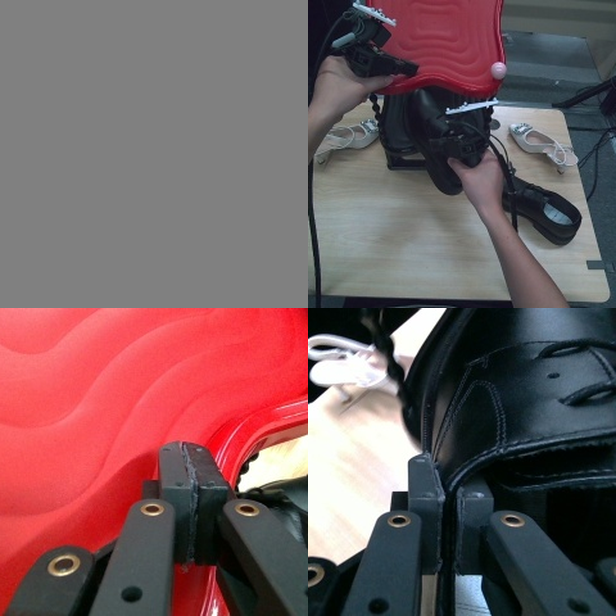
| the spot at pixel (544, 583) z-depth | 2.1 inches |
| depth to the spot at pixel (393, 530) | 2.7 inches |
| depth of the spot at pixel (402, 361) | 18.1 inches |
| depth to the spot at pixel (334, 501) | 13.3 inches |
| the spot at pixel (326, 485) z distance from camera | 13.9 inches |
| closer to viewer the spot at pixel (394, 411) vs the spot at pixel (407, 525) | the spot at pixel (407, 525) |
| the spot at pixel (326, 485)–the spot at pixel (394, 411) distance | 5.7 inches |
